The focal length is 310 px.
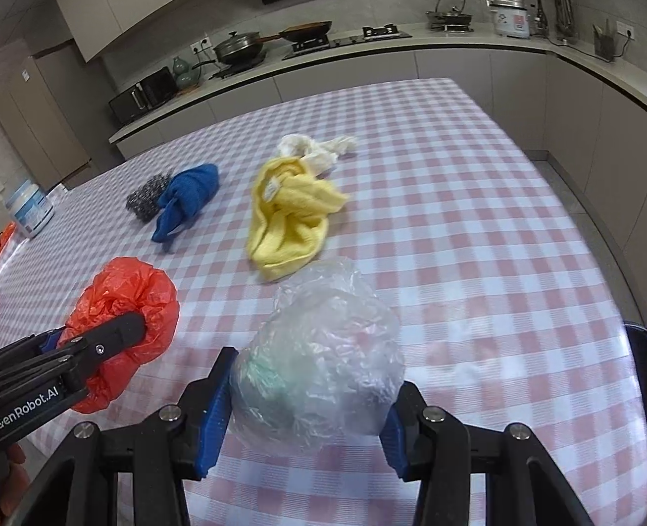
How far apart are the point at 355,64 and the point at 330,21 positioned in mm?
454

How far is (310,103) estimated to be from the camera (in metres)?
0.515

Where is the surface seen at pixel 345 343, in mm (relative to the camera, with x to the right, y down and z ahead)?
(6, 22, 83)

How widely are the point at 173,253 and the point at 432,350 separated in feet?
0.871

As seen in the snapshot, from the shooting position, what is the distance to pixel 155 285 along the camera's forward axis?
0.160m

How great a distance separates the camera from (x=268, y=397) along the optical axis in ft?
0.259

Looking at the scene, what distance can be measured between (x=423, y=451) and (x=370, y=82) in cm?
172.3

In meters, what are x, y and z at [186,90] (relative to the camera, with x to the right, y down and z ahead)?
(-0.926, -1.227, 1.729)

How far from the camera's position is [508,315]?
16.1 centimetres

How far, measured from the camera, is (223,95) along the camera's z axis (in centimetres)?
153.0

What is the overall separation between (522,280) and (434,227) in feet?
0.264

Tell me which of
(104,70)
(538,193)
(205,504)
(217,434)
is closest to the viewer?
(217,434)

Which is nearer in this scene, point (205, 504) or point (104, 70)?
point (205, 504)

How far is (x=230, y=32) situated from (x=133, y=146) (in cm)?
107.3

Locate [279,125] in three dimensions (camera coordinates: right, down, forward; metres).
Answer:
(-0.069, -0.230, 0.467)

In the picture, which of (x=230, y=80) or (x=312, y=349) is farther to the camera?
(x=230, y=80)

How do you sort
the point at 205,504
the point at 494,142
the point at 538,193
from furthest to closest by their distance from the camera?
the point at 494,142, the point at 538,193, the point at 205,504

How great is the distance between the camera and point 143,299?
0.499 feet

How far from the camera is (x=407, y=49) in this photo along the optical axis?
4.131 ft

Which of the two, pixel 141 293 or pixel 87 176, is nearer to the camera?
pixel 141 293

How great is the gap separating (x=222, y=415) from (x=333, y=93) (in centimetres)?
58.9

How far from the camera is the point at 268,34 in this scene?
5.478 feet

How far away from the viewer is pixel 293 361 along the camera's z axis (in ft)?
0.267
